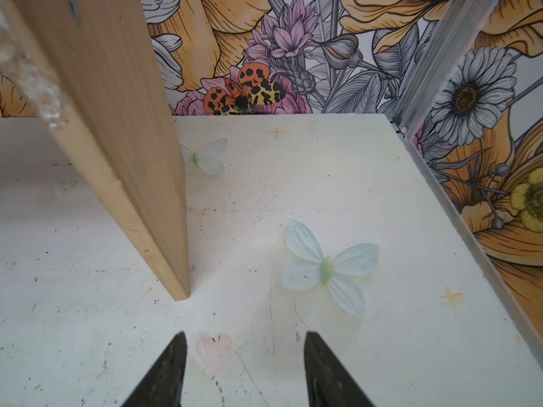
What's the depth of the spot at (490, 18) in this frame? 35.5 centimeters
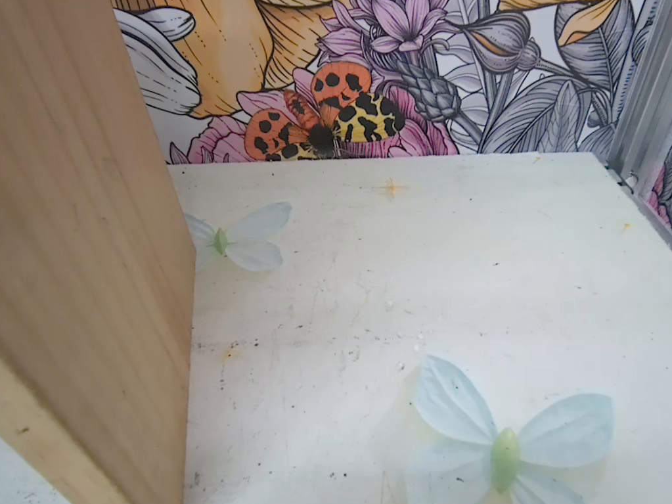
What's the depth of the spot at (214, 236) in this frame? 34.6 centimeters
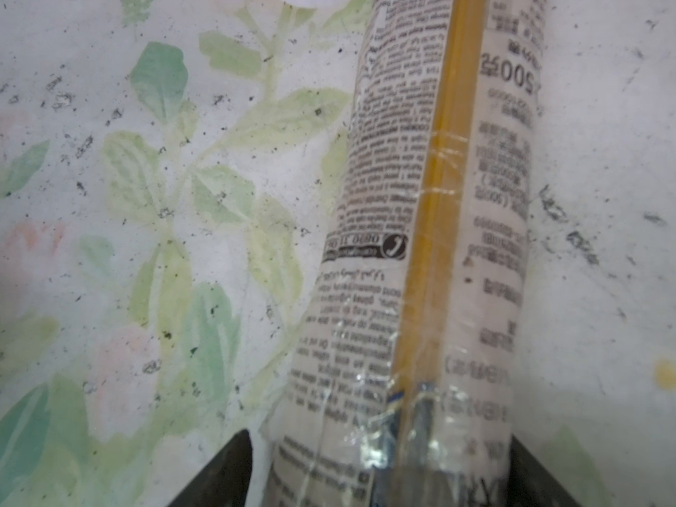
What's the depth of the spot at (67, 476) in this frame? 12.1 centimeters
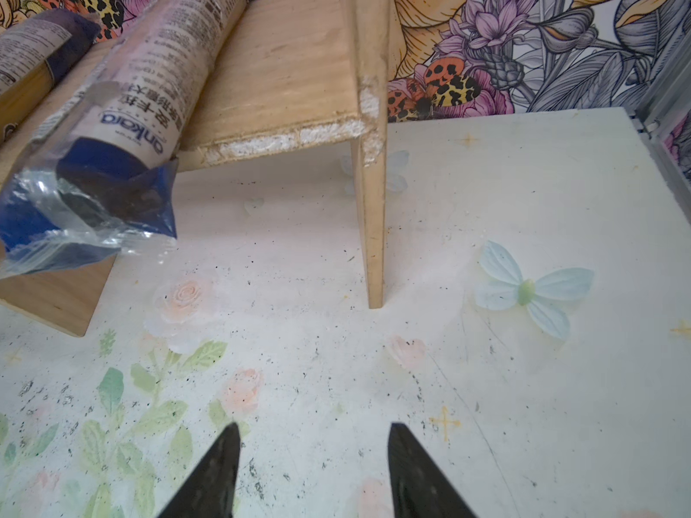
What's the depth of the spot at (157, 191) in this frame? 11.4 centimeters
